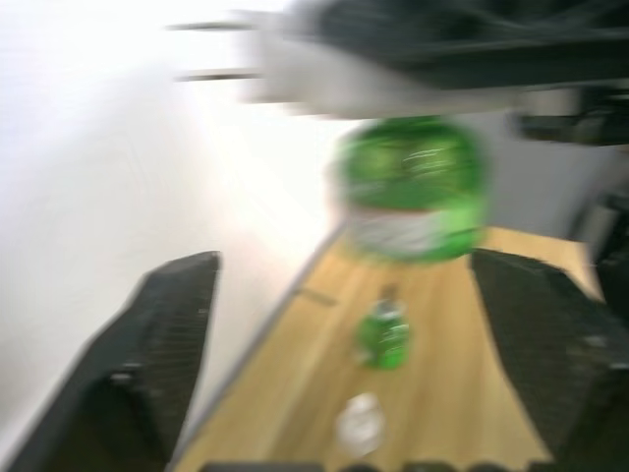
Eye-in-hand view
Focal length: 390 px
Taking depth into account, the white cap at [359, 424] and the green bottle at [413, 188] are 0.217 m apart.
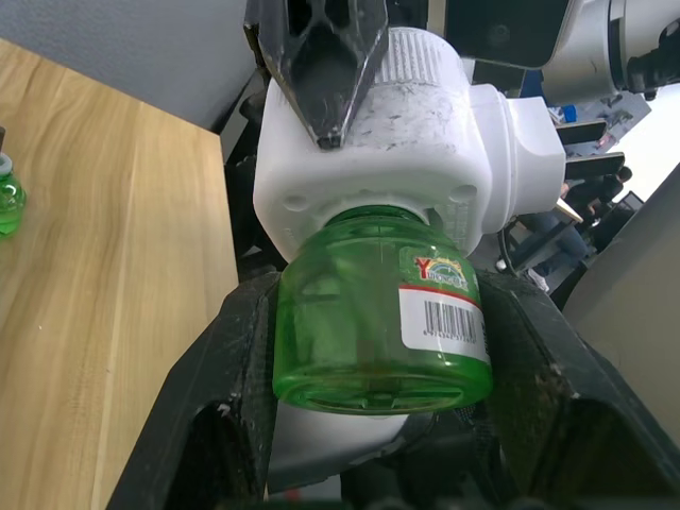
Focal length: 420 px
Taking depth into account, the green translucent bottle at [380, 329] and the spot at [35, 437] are 0.219 m apart.
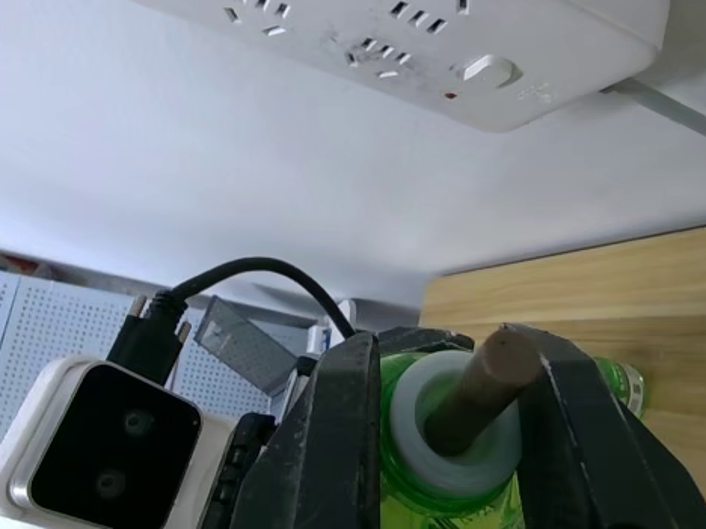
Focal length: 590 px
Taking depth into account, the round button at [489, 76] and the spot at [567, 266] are 0.277 m apart.
